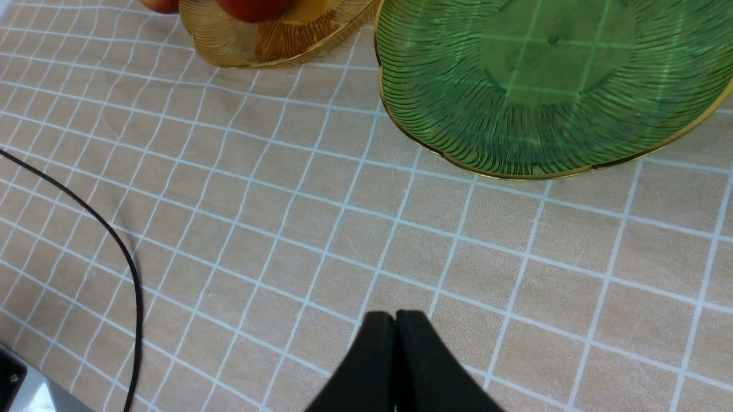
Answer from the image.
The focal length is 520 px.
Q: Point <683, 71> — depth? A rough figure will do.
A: approx. 30 cm
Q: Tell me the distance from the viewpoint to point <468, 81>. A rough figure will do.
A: approx. 36 cm
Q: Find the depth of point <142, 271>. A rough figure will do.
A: approx. 46 cm
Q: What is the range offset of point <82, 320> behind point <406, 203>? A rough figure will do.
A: approx. 12 cm
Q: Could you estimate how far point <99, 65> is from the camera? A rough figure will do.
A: approx. 58 cm
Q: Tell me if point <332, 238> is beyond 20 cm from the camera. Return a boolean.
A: true
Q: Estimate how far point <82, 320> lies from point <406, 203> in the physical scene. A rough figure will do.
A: approx. 33 cm
